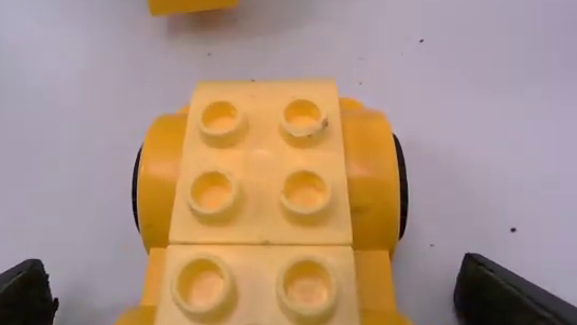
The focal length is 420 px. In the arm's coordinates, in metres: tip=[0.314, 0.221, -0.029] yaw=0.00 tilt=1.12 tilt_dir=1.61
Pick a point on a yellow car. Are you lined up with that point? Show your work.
Yellow car: pixel (265, 224)
Where the gripper would land if it went straight down: (253, 281)
Gap right in the picture ≈ 0.004 m
Gap up in the picture ≈ 0.001 m
Picture right, in the arm's axes = (cos(yaw), sin(yaw)) = (cos(0.00), sin(0.00)) = (1.000, 0.000)
Picture up, in the arm's axes = (-sin(yaw), cos(yaw)) = (0.000, 1.000)
Move = gap right * picture right + gap up * picture up = 0.004 * (1.000, 0.000) + 0.001 * (0.000, 1.000) = (0.004, 0.001) m
Goal = tip + move = (0.314, 0.221) + (0.004, 0.001) = (0.318, 0.222) m
Distance to move = sqrt(0.004^2 + 0.001^2) = 0.004 m
Lined up (within 0.02 m)? 0.004 < 0.02, so yes
